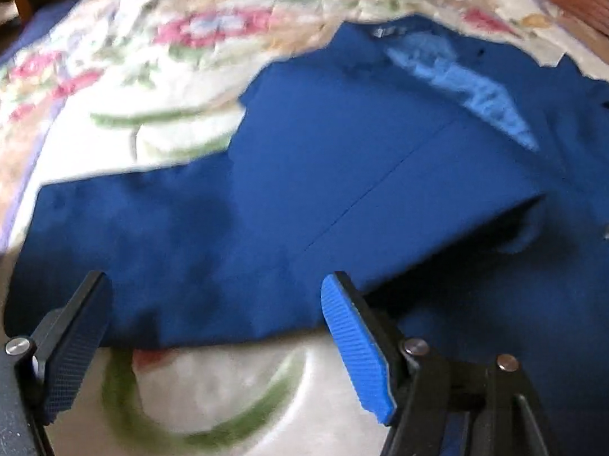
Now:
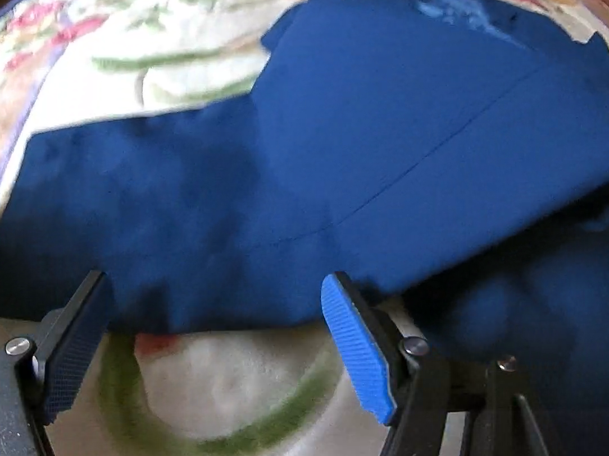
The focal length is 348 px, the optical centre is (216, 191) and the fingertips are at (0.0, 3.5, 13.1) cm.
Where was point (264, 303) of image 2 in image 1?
[236, 323]
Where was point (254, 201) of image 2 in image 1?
[227, 242]
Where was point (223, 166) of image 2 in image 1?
[203, 214]
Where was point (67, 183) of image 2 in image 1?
[74, 229]
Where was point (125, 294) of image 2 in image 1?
[124, 317]
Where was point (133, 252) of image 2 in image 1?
[130, 284]
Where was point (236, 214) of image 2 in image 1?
[212, 253]
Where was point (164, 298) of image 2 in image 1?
[155, 321]
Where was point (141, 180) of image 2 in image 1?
[136, 226]
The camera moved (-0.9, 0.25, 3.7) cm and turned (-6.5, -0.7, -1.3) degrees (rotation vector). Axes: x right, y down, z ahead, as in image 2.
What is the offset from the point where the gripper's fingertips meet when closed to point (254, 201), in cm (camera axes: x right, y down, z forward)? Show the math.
In image 1: (227, 242)
Lens distortion: small
Corrected for the turn = (227, 242) rotated by (6.5, 0.7, 1.3) degrees = (230, 202)
Disparity in x = 230 - 254 = -24 px
Pixels from centre = 230 - 216 = 14 px
Depth = (focal length * move right - pixels from centre * move ahead) / disparity = (348 * (-0.9) - 14 * 3.7) / (-24) = (-313.2 - 51.8) / (-24) = -365 / (-24) = 15.2 cm
Right of the camera = (x - centre x) * depth / focal length = (254 - 216) * 15.2 / 348 = 1.7 cm
Down from the camera = (y - centre y) * depth / focal length = (201 - 191) * 15.2 / 348 = 0.4 cm
Offset = (right, down, depth) - fingertips = (1.7, 0.4, 15.2) - (0.0, 3.5, 13.1) = (1.7, -3.1, 2.1) cm
Between the fingers? no
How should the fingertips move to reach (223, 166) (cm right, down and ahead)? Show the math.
In image 1: (203, 214)
Lens distortion: small
Corrected for the turn = (203, 214) rotated by (6.5, 0.7, 1.3) degrees = (207, 174)
Disparity in x = 207 - 223 = -16 px
Pixels from centre = 207 - 216 = -9 px
Depth = (focal length * move right - pixels from centre * move ahead) / disparity = (348 * (-0.9) - (-9) * 3.7) / (-16) = (-313.2 - (-33.3)) / (-16) = -279.9 / (-16) = 17.5 cm
Right of the camera = (x - centre x) * depth / focal length = (223 - 216) * 17.5 / 348 = 0.4 cm
Down from the camera = (y - centre y) * depth / focal length = (166 - 191) * 17.5 / 348 = -1.3 cm
Offset = (right, down, depth) - fingertips = (0.4, -1.3, 17.5) - (0.0, 3.5, 13.1) = (0.4, -4.8, 4.4) cm
Between the fingers? no
